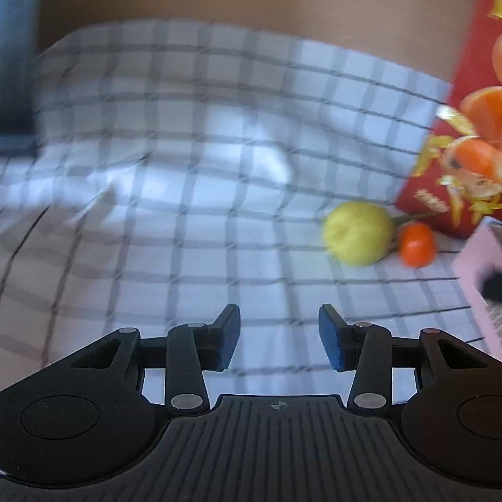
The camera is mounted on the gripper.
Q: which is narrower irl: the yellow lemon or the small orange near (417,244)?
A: the small orange
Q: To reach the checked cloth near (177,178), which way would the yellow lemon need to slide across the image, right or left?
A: left
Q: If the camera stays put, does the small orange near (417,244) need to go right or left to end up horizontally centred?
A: left
